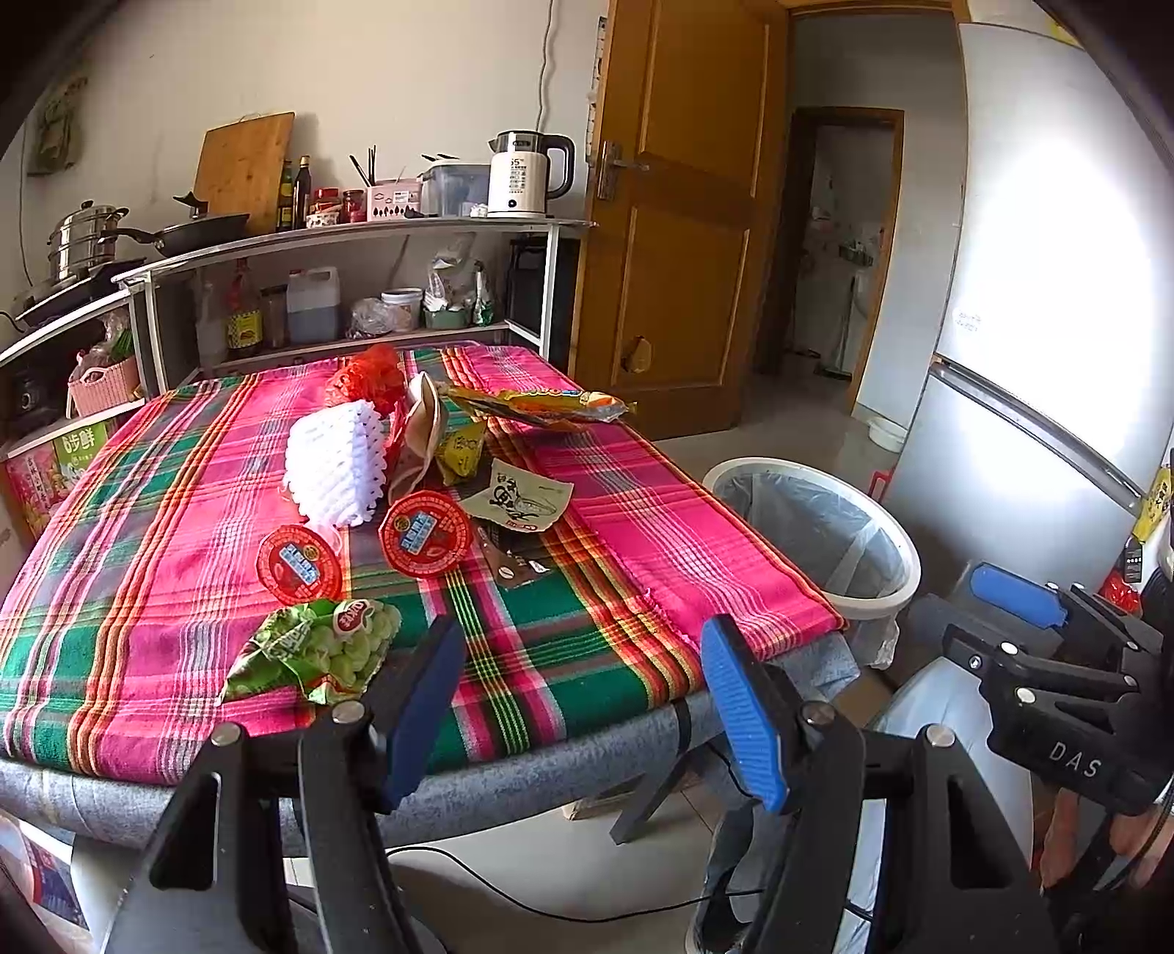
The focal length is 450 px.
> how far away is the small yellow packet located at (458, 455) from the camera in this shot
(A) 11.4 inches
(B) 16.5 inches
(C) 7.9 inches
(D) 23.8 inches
(A) 11.4 inches
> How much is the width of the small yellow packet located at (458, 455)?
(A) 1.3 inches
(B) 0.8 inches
(A) 1.3 inches
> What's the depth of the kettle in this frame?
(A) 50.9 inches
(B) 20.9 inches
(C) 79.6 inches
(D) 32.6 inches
(D) 32.6 inches
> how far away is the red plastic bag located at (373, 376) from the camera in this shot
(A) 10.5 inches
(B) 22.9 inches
(A) 10.5 inches
